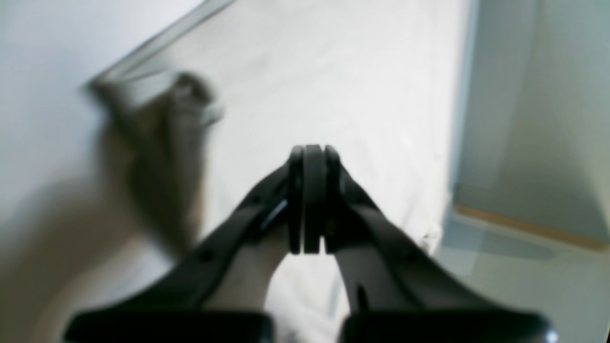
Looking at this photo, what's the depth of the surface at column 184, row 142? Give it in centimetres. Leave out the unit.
14.1
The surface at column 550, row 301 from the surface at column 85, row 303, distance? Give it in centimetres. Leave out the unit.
92.5
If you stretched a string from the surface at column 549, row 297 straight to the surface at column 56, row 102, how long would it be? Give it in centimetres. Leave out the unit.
96.4
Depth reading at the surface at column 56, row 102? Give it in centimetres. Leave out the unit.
10.0
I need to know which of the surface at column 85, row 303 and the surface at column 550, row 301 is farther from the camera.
surface at column 550, row 301
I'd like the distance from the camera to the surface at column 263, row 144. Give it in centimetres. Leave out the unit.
18.1
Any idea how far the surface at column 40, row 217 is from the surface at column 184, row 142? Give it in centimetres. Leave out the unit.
6.6
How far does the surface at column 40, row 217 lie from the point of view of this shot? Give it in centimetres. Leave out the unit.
10.3
